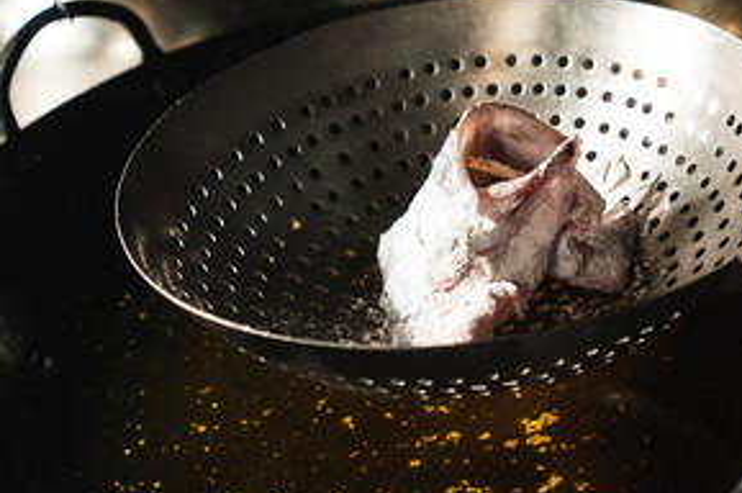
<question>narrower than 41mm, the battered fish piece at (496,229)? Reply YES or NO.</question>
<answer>NO</answer>
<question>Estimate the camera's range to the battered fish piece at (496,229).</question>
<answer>1022mm</answer>
